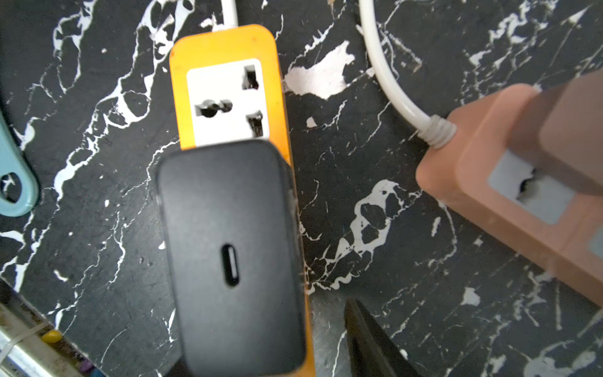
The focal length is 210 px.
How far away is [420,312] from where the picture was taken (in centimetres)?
12.5

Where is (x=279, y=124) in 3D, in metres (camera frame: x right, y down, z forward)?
(-0.006, -0.026, 0.090)

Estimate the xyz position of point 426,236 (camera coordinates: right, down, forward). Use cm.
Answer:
(7.8, 2.5, 12.3)

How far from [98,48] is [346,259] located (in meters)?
0.189

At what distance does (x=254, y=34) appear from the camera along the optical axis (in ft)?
0.292

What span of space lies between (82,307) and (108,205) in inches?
2.47

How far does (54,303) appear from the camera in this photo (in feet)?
0.432

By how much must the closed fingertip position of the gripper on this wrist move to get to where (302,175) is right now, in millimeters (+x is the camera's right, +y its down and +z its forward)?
(5, -59, 29)

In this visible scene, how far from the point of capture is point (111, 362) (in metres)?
0.132

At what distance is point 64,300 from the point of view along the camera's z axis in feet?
0.431

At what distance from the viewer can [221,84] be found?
0.090 m

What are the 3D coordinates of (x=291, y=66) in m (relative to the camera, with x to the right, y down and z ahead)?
(-0.001, -0.068, 0.123)

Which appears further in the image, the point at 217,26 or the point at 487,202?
the point at 217,26

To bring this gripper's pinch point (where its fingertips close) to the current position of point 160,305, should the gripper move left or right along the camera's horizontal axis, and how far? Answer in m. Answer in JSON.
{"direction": "left", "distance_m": 0.082}

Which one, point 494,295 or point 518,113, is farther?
point 494,295

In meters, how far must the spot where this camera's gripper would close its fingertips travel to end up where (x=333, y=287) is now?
0.039

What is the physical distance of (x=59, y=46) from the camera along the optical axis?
0.127m

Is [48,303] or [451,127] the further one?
[48,303]

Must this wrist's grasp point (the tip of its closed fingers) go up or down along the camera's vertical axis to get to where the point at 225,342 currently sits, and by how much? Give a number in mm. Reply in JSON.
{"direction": "up", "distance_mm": 18}

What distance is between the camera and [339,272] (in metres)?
0.125

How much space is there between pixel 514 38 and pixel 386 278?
14.6 cm

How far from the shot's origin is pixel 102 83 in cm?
12.7

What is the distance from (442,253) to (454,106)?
0.079m

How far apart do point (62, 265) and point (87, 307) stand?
29mm

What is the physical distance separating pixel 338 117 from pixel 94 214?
15.8 cm
